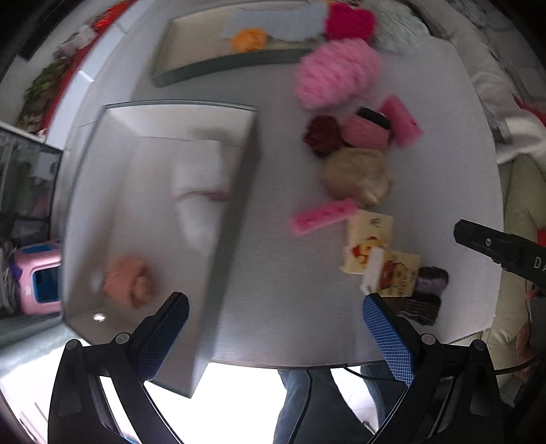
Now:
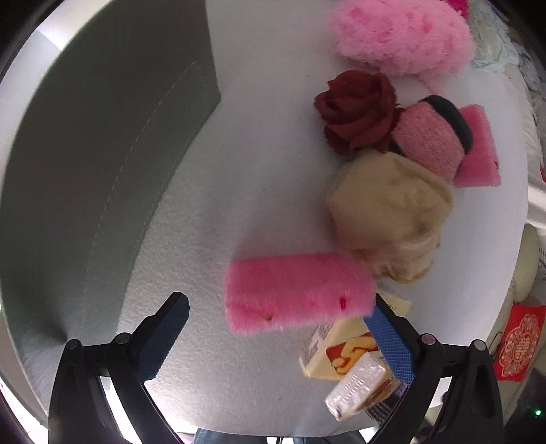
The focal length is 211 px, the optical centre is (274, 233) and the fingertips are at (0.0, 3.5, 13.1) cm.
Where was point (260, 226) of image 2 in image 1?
[297, 201]
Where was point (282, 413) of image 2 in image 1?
[344, 330]
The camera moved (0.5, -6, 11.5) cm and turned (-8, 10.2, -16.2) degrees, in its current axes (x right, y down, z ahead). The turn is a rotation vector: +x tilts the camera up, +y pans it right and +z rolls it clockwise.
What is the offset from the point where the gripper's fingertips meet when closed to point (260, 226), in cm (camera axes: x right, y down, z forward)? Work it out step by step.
Match in image 1: (297, 201)
Lens distortion: small
With the camera's turn undone = (297, 201) rotated by (8, -10.2, 16.2) degrees = (272, 173)
Disparity in y = 173 − 226 = -53 px
Pixels from centre = 173 − 233 = -60 px
Depth = (focal length × move down − pixels from centre × move ahead) ÷ disparity = (211 × (-6) − (-60) × 11.5) ÷ (-53) = (-1266 − (-690)) ÷ (-53) = -576 ÷ (-53) = 10.9 cm
Right of the camera = (x − centre x) × depth ÷ focal length = (260 − 274) × 10.9 ÷ 211 = -0.7 cm
Down from the camera = (y − centre y) × depth ÷ focal length = (226 − 233) × 10.9 ÷ 211 = -0.4 cm
Offset = (right, down, depth) − fingertips = (-0.7, -0.4, 10.9) − (0.0, 3.5, 13.1) = (-0.7, -3.9, -2.2) cm
Would the fingertips close on that exact spot? no
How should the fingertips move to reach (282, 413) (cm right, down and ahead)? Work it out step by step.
Match in image 1: (344, 330)
Lens distortion: too large to triangulate
Depth by eye ≈ 13.8 cm
Right of the camera ≈ 0.7 cm
Down from the camera ≈ 16.1 cm
Offset = (right, down, depth) − fingertips = (0.7, 16.1, 13.8) − (0.0, 3.5, 13.1) = (0.7, 12.6, 0.7) cm
Would the fingertips close on that exact spot? no
